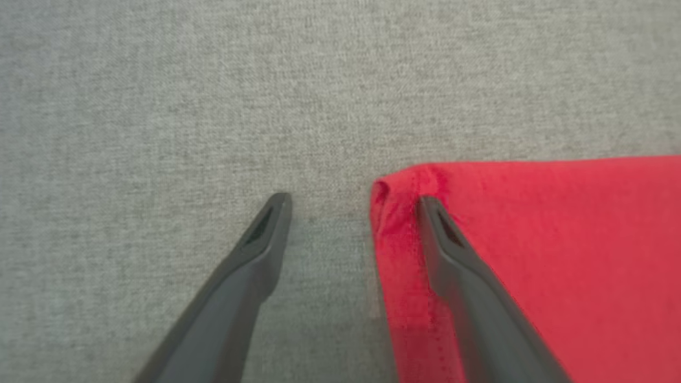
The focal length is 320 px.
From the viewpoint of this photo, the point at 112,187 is 10.0 cm away.
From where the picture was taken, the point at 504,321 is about 6.2 cm away.
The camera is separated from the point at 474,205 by 9.9 cm.
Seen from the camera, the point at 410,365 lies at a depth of 9.5 cm.
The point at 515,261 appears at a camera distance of 9.7 cm.
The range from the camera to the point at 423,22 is 10.8 cm.
